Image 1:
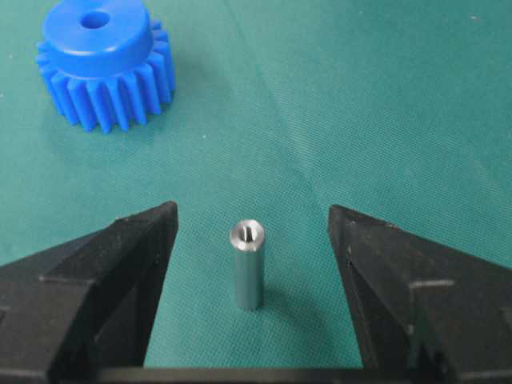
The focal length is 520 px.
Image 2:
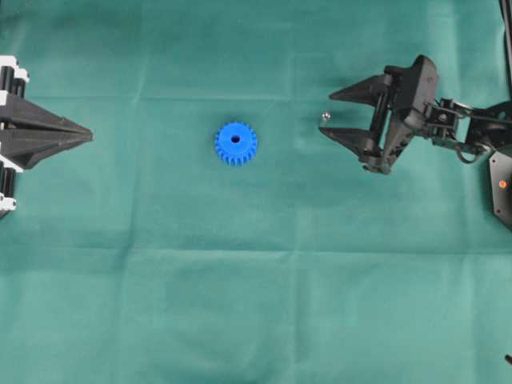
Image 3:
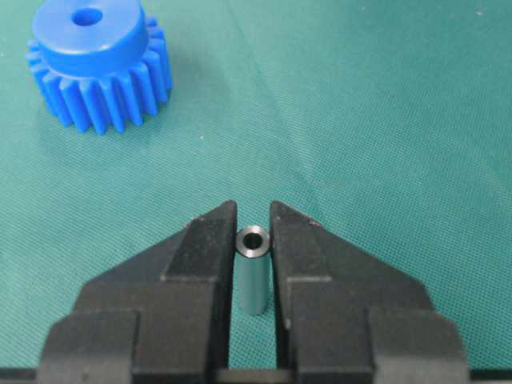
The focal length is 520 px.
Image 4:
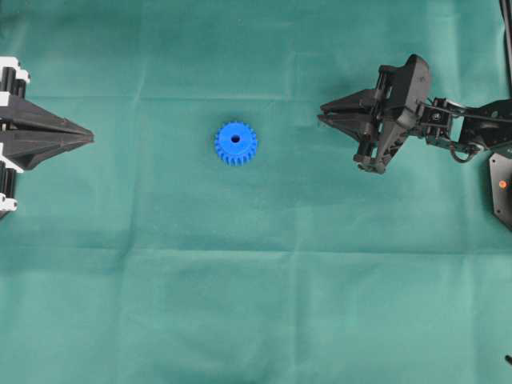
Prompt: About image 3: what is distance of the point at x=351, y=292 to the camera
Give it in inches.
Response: 4 inches

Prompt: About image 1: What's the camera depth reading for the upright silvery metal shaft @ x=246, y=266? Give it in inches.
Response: 7 inches

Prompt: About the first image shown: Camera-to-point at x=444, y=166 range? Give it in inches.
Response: 10 inches

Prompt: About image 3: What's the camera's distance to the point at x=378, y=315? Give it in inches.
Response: 3 inches

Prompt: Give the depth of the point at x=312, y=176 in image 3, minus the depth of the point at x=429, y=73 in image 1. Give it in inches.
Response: -2 inches

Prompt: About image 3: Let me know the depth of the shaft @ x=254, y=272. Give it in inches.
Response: 6 inches

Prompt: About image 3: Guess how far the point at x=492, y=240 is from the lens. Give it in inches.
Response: 9 inches

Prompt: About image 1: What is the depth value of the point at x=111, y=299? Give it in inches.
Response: 4 inches

